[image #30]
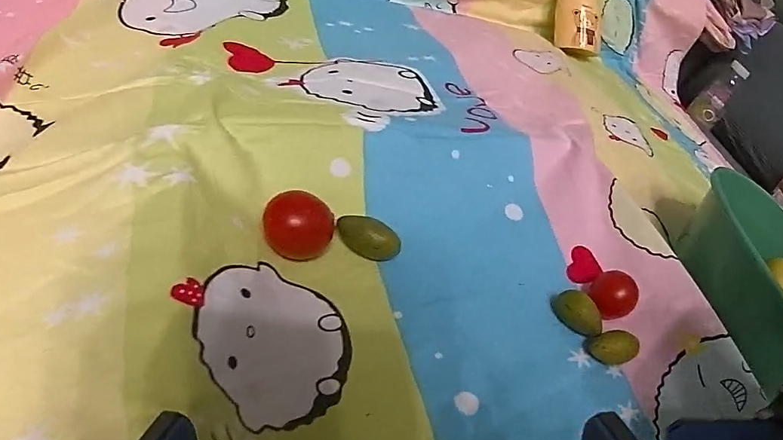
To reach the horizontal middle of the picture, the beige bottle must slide left.
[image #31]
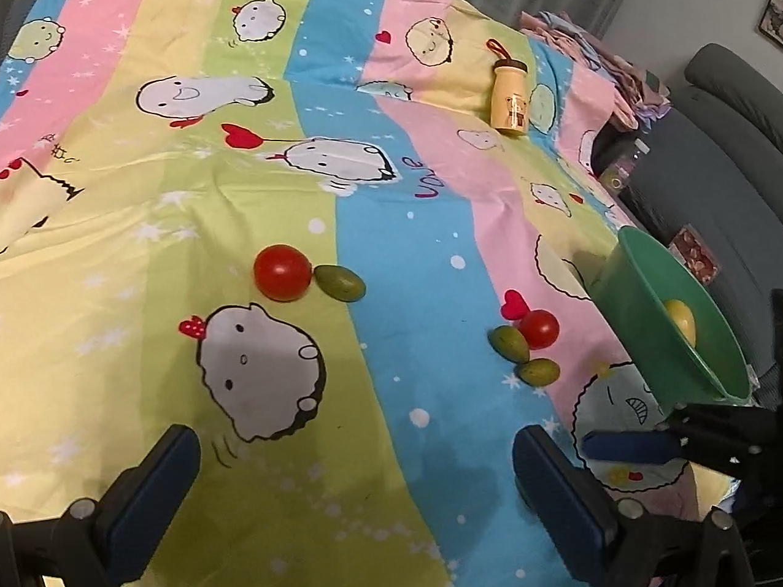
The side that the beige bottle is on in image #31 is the right.
